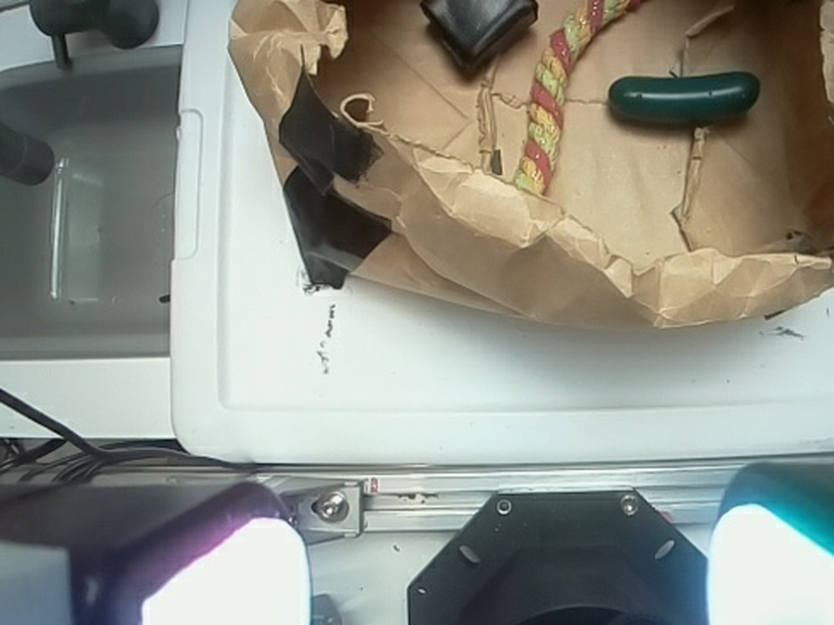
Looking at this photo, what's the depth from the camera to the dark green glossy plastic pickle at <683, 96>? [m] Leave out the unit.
0.279
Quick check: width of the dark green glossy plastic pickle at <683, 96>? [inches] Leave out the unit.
1.0
